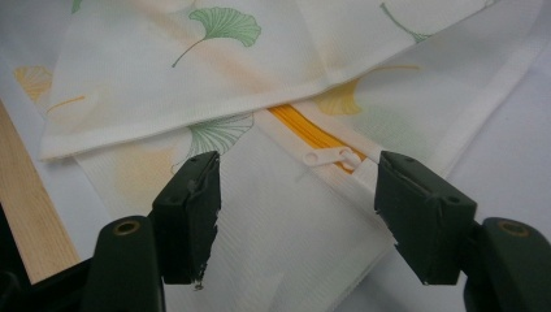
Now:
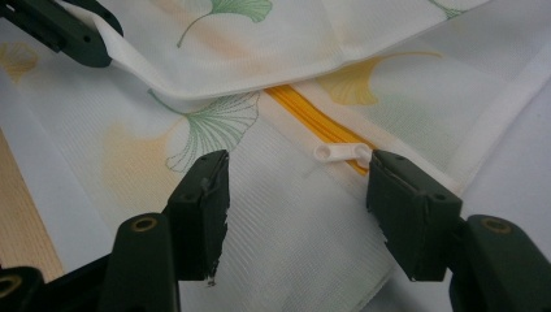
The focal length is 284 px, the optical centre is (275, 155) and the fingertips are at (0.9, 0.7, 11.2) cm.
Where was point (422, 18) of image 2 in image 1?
[394, 43]
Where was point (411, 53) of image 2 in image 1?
[392, 68]
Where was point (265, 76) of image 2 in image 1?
[258, 95]
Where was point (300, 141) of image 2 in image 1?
[291, 147]
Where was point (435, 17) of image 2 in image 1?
[405, 42]
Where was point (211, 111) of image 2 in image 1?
[211, 122]
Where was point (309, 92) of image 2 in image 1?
[300, 104]
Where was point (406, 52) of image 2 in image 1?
[387, 67]
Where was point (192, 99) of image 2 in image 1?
[194, 114]
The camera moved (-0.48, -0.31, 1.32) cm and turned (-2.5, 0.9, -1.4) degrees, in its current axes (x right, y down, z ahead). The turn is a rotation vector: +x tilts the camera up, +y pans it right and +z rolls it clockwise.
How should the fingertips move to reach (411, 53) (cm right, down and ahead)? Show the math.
In image 1: (392, 68)
Lens distortion: small
With the camera's turn undone = (392, 68) rotated by (2.5, -0.9, 1.4) degrees = (391, 58)
Disparity in x = 391 − 411 = -20 px
Pixels from centre = 391 − 275 = 116 px
Depth = (focal length × move right − pixels from centre × move ahead) / disparity = (284 × (-0.48) − 116 × 1.32) / (-20) = (-136.32 − 153.12) / (-20) = -289.44 / (-20) = 14.5 cm
Right of the camera = (x − centre x) × depth / focal length = (411 − 275) × 14.5 / 284 = 6.9 cm
Down from the camera = (y − centre y) × depth / focal length = (53 − 155) × 14.5 / 284 = -5.2 cm
From the fingertips = (right, down, depth) − fingertips = (6.9, -5.2, 14.5) − (0.9, 0.7, 11.2) = (6.0, -5.9, 3.3) cm
Would the fingertips close on that exact spot? no
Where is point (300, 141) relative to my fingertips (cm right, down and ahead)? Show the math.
In image 1: (291, 147)
Lens distortion: small
With the camera's turn undone = (291, 147) rotated by (2.5, -0.9, 1.4) degrees = (287, 135)
Disparity in x = 287 − 300 = -13 px
Pixels from centre = 287 − 275 = 12 px
Depth = (focal length × move right − pixels from centre × move ahead) / disparity = (284 × (-0.48) − 12 × 1.32) / (-13) = (-136.32 − 15.84) / (-13) = -152.16 / (-13) = 11.7 cm
Right of the camera = (x − centre x) × depth / focal length = (300 − 275) × 11.7 / 284 = 1.0 cm
Down from the camera = (y − centre y) × depth / focal length = (141 − 155) × 11.7 / 284 = -0.6 cm
From the fingertips = (right, down, depth) − fingertips = (1.0, -0.6, 11.7) − (0.9, 0.7, 11.2) = (0.1, -1.3, 0.5) cm
Would the fingertips close on that exact spot? maybe
